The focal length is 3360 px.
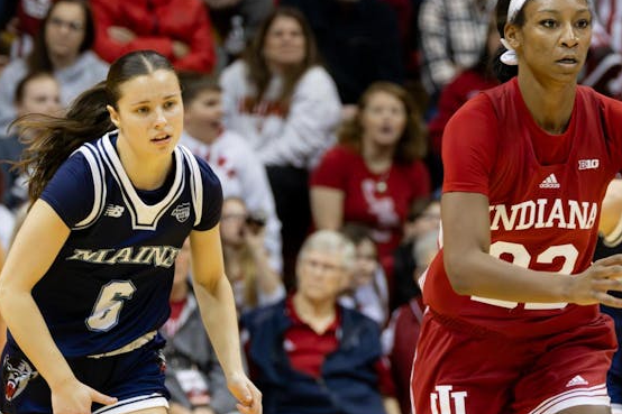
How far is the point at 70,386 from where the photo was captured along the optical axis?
968cm

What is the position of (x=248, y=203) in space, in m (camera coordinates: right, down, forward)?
(-0.31, -0.02, 16.90)

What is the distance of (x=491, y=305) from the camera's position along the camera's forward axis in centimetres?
979

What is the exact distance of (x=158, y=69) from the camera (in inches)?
399

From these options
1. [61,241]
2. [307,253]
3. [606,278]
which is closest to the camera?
[606,278]

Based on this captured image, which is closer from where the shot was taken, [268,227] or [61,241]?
[61,241]

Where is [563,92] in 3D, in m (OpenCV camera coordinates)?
(0.72, -0.33, 9.56)

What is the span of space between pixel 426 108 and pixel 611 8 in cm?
135

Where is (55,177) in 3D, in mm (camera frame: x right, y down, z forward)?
(-763, -87, 10045)

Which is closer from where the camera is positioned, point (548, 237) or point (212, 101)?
point (548, 237)

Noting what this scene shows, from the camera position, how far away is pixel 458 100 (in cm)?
1831

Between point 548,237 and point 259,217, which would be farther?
point 259,217

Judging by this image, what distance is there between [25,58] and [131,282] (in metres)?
7.77

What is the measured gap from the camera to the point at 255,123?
18.2 metres

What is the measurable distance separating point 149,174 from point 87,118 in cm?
68

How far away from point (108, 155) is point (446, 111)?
8.31 m

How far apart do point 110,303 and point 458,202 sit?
1.63 m

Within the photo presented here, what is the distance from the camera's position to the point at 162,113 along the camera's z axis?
1003cm

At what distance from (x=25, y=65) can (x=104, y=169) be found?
25.7 ft

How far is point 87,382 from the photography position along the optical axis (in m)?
10.4

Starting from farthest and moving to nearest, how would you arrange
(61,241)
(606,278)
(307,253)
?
1. (307,253)
2. (61,241)
3. (606,278)

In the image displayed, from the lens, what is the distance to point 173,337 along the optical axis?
15223mm

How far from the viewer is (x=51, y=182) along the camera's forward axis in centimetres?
1008
